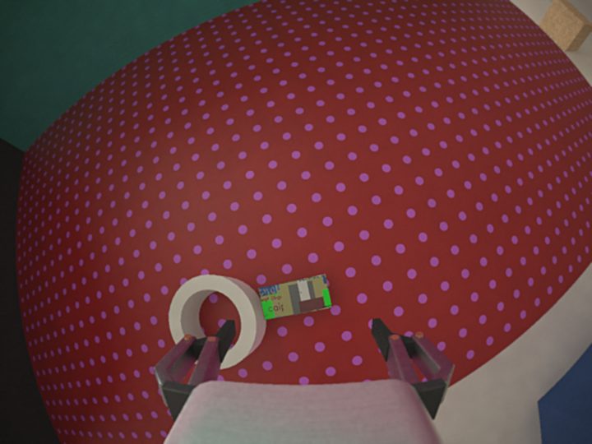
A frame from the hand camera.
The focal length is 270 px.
> distance the box at [295, 297] and the spot at pixel [383, 317]
I need it in inches. Just the number.
4.4
> distance the spot at pixel [498, 156] and the spot at pixel [241, 235]
I need it in inches. Just the number.
16.2
> distance the spot at pixel [344, 47] and the spot at pixel [539, 277]
I need it in inches. Just the number.
20.0
> distance the spot at pixel [261, 346] and the spot at pixel [110, 191]
I need it in inches. Just the number.
14.4
> Tell me the distance from the camera to the box at [295, 297]. I need it in inches. Just the number.
11.5
